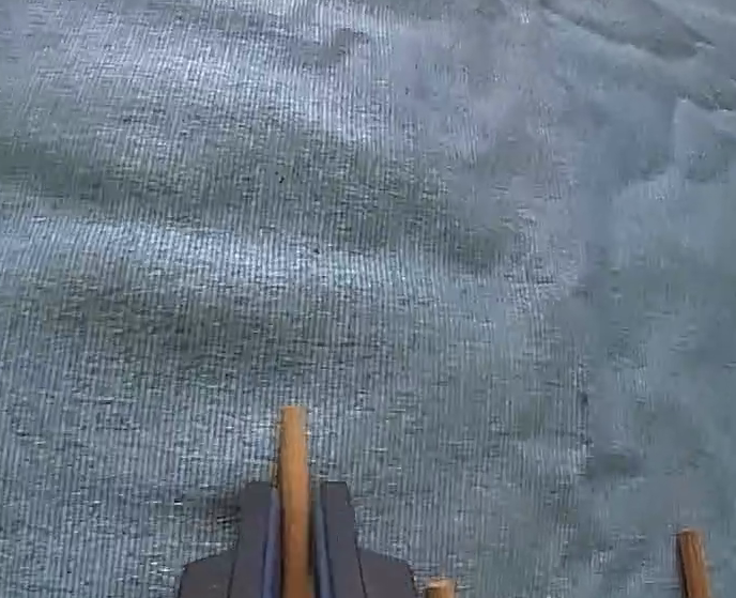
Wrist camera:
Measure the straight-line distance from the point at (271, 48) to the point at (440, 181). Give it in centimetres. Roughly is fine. ~6 cm
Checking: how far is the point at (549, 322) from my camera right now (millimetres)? ~158 mm
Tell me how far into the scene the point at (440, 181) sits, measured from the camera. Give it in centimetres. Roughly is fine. ~16 cm
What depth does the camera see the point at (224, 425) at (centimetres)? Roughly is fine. ~13 cm
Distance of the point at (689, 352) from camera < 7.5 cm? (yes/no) No
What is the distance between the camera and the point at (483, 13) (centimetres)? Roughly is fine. ~19 cm
